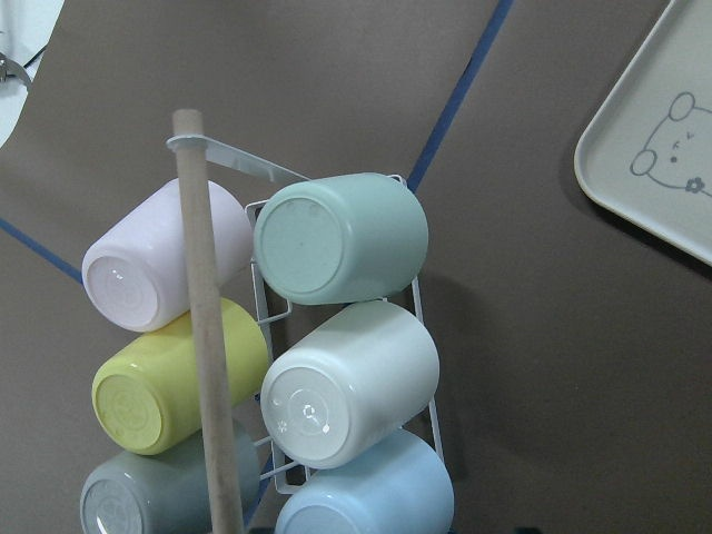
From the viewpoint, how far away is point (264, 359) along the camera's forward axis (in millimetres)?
337

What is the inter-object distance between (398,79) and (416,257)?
6.74 inches

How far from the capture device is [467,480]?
0.369 metres

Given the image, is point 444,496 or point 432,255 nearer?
point 444,496

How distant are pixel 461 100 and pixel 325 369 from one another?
240 millimetres

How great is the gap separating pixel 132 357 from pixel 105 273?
48 mm

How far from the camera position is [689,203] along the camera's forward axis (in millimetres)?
326

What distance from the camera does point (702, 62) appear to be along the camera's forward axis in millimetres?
326

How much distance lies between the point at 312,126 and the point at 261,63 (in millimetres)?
73

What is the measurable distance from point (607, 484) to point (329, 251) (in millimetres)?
255

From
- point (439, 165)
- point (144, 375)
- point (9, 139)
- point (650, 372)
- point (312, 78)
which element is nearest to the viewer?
point (144, 375)

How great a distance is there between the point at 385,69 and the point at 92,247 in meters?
0.247

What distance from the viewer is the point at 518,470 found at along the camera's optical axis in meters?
0.358

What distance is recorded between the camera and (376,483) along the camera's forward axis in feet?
0.805

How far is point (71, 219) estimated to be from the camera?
19.46 inches

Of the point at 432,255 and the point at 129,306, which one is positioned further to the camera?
the point at 432,255

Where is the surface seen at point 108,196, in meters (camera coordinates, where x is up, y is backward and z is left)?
(0.069, -0.480, 0.230)

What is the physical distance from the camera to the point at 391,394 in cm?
24.7

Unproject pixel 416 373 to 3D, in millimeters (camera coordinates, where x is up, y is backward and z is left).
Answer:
(-54, -271, -31)

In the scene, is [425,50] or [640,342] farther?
[425,50]

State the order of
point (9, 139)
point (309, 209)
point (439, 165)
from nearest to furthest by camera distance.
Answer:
1. point (309, 209)
2. point (439, 165)
3. point (9, 139)

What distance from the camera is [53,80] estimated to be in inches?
19.91

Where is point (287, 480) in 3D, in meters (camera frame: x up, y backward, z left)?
(-0.167, -0.412, 0.055)
